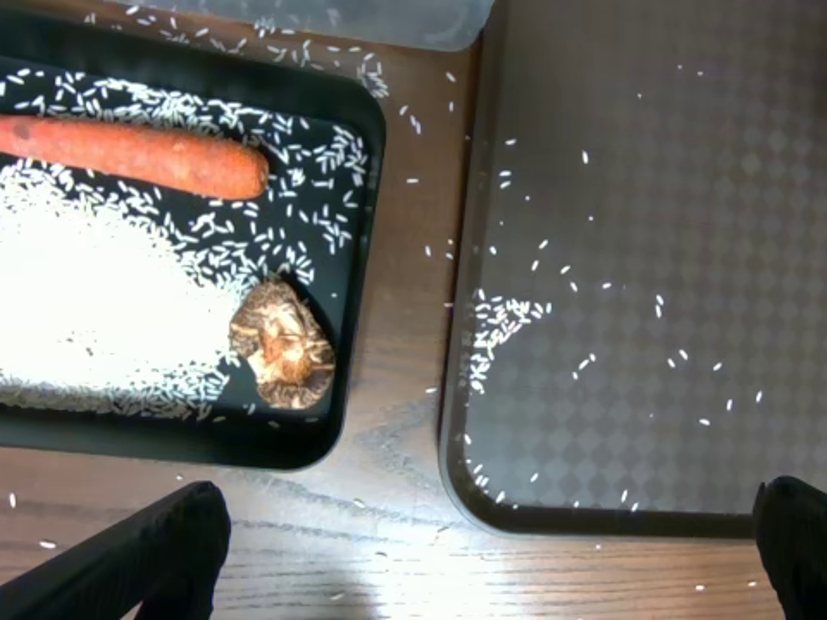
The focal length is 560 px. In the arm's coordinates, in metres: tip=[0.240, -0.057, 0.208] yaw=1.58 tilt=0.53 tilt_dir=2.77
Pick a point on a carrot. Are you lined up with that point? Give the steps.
Carrot: at (211, 166)
Spot straight below the gripper: (407, 383)
Offset right in the picture ≈ -0.095 m
Offset up in the picture ≈ 0.106 m
Picture right, in the arm's axes = (cos(yaw), sin(yaw)) = (cos(1.58), sin(1.58)) = (-0.009, 1.000)
Picture up, in the arm's axes = (-sin(yaw), cos(yaw)) = (-1.000, -0.009)
Move = offset right × picture right + offset up × picture up = -0.095 × (-0.009, 1.000) + 0.106 × (-1.000, -0.009) = (-0.105, -0.096) m
Target = tip + move = (0.240, -0.057) + (-0.105, -0.096) = (0.135, -0.153) m
Length of the move = √((-0.105)² + (-0.096)²) = 0.142 m
Lined up (within 0.02 m)? 0.142 ≥ 0.02, so no
